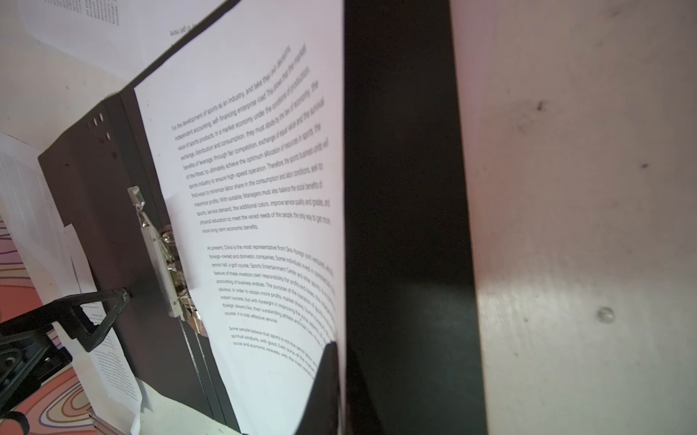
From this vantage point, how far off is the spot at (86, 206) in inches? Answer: 11.1
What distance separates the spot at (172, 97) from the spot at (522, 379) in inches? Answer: 9.6
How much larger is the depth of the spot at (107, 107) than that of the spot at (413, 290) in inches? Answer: 3.5
